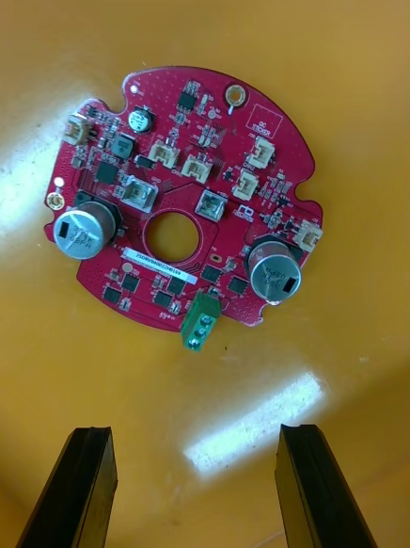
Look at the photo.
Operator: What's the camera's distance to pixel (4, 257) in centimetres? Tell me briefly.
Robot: 13.4 centimetres or so.
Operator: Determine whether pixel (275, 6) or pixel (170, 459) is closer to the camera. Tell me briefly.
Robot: Pixel (275, 6), by the look of it.
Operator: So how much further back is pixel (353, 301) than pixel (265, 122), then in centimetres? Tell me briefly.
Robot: Pixel (353, 301) is 3.0 centimetres farther back.
